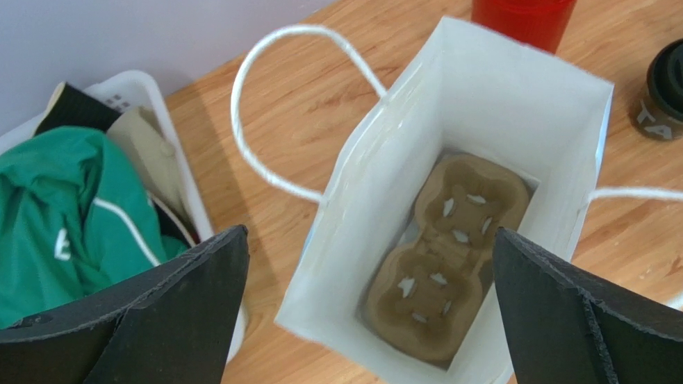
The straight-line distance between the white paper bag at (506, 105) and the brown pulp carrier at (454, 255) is 18.9 cm.
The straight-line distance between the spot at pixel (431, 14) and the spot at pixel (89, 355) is 59.3 cm.
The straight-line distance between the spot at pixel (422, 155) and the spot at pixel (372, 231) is 8.9 cm.
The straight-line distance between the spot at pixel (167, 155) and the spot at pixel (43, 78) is 19.4 cm.
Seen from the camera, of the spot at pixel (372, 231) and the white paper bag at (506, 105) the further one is the spot at pixel (372, 231).
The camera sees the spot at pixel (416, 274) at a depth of 47.6 cm.
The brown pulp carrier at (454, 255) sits 46.8 cm from the camera.
